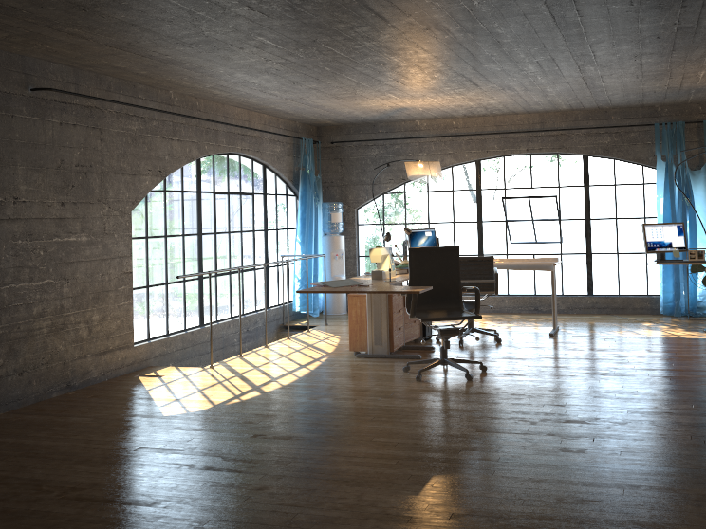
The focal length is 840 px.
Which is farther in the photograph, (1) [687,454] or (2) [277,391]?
(2) [277,391]

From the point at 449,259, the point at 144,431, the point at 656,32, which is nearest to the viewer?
the point at 144,431

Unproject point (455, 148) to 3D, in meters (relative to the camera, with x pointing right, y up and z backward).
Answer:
(1.33, 1.50, -10.71)

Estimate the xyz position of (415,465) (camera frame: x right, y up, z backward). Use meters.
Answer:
(0.32, -1.03, -4.40)

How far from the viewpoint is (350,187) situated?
36.9ft

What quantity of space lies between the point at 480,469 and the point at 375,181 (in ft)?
23.5

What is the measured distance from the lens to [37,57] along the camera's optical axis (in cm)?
612

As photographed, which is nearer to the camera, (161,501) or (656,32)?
(161,501)

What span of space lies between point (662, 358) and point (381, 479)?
12.6 feet

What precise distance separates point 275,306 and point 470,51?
16.0ft

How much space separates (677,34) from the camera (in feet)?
18.9

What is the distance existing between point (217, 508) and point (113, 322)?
3563 millimetres

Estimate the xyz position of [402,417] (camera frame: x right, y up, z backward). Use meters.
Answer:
(0.32, -0.97, -5.43)

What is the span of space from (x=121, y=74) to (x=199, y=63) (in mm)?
816

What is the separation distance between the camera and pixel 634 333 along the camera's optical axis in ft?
28.3

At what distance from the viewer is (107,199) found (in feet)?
23.0

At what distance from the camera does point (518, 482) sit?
13.4 feet

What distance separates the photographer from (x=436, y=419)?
5.35 metres

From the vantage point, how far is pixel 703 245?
9.67m

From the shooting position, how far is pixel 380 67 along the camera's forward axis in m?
6.85

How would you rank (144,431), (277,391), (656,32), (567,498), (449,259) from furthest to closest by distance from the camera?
(449,259), (277,391), (656,32), (144,431), (567,498)

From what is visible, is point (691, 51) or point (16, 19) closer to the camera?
point (16, 19)

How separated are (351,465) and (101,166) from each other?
3.71 meters
